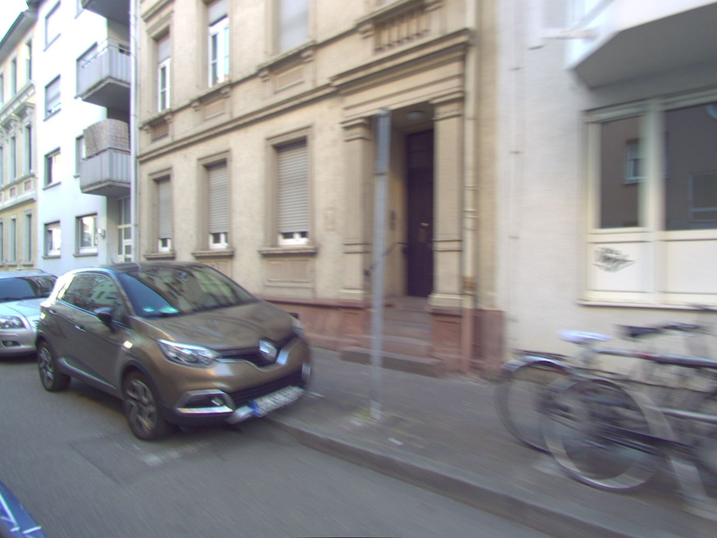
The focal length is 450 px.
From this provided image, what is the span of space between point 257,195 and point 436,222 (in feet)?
11.6

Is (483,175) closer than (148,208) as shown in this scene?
Yes

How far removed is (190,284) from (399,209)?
3616mm

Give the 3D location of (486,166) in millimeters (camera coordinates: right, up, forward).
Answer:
(1623, 1266, 5710)

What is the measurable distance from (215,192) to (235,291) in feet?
17.6

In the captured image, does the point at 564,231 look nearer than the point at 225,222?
Yes

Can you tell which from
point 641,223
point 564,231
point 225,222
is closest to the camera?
point 641,223

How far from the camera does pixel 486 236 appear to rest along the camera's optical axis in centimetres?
574

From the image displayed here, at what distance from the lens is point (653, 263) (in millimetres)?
4710

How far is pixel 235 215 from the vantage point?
30.2 ft

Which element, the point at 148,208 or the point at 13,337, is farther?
the point at 148,208

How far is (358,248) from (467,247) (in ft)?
5.92

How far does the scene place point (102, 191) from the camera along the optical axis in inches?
508

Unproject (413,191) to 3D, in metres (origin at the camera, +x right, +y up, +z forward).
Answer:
(0.95, 1.30, 7.73)

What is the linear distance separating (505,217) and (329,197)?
3.06 metres

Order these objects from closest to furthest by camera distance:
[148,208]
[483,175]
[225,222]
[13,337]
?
[483,175]
[13,337]
[225,222]
[148,208]

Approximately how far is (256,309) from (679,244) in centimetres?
433

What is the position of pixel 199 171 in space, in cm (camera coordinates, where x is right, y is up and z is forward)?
(-364, 216, 1016)

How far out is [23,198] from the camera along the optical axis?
62.5 feet

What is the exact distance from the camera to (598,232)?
5.00 metres

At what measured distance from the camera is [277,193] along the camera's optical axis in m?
8.60

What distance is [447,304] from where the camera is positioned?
5897 millimetres

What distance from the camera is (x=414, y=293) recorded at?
25.3ft
